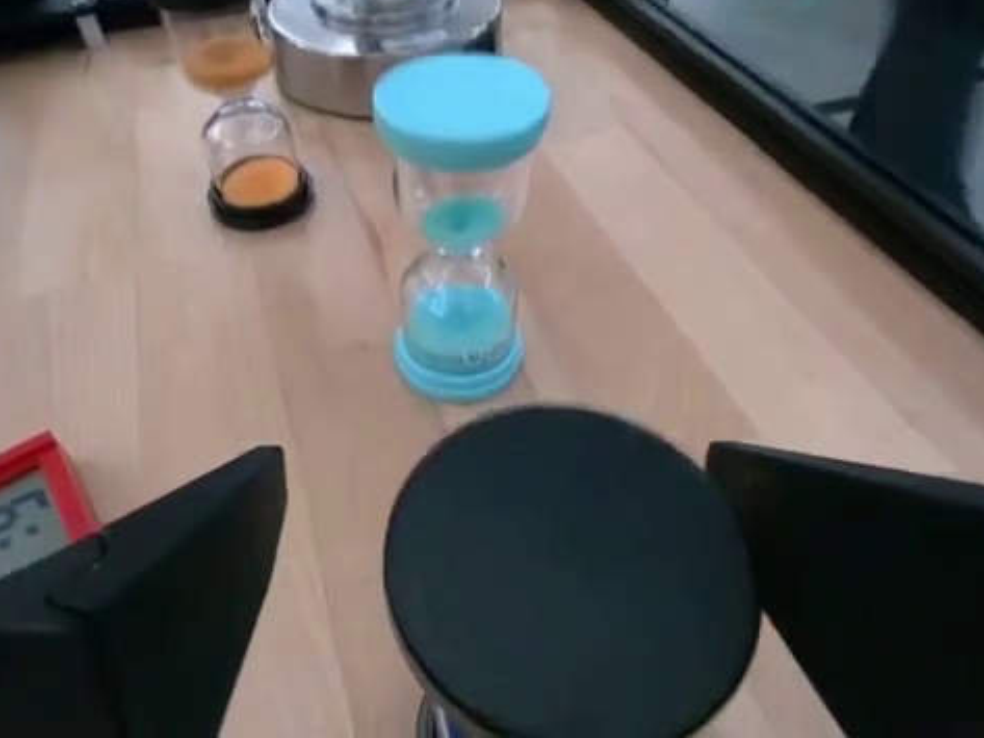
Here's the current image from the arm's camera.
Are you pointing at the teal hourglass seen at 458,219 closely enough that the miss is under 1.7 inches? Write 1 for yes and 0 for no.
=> 1
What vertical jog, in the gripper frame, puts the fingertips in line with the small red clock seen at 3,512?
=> 2.0 inches down
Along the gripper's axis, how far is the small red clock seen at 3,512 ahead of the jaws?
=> 2.6 inches
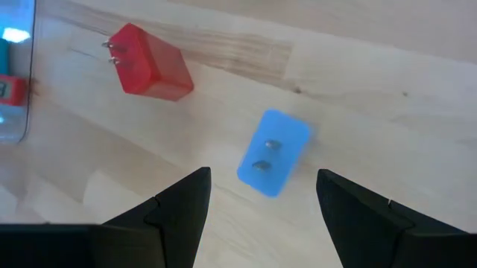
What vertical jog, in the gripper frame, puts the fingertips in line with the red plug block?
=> 1.9 inches up
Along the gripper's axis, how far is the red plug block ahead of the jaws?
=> 3.2 inches
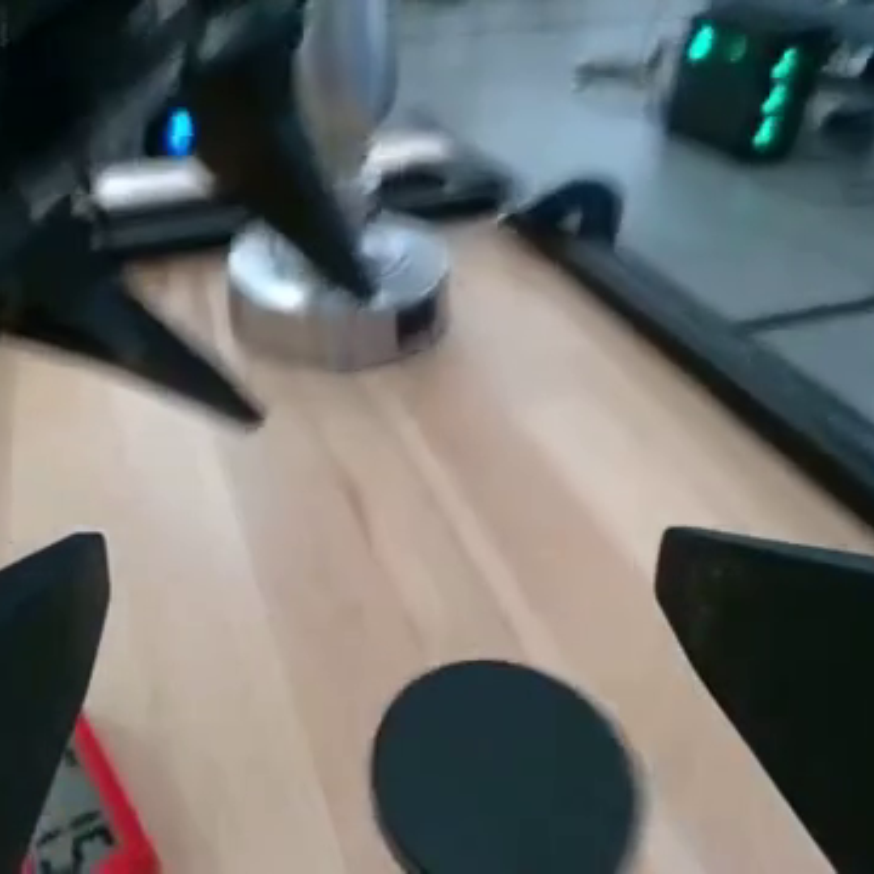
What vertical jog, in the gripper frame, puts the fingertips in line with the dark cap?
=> 1.8 inches down
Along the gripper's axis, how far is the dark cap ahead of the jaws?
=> 0.5 inches
